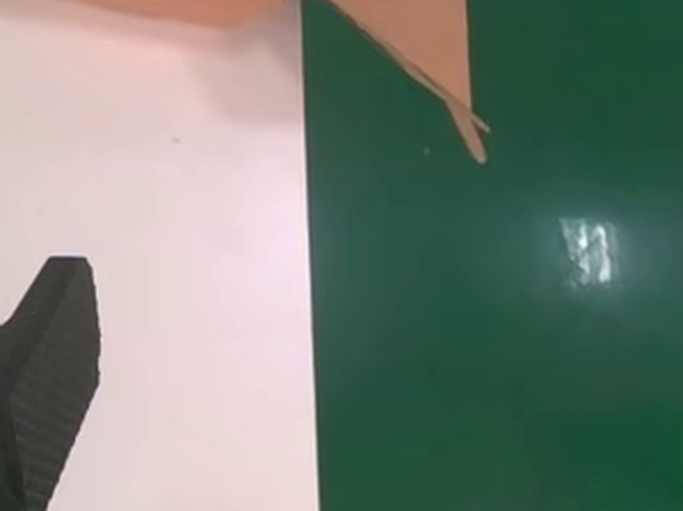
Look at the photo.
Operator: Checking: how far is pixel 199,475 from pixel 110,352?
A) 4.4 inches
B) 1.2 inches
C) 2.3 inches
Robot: C
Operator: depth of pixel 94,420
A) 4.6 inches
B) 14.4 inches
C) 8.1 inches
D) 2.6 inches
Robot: B
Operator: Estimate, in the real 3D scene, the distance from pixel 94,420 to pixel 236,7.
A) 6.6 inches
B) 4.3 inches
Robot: A
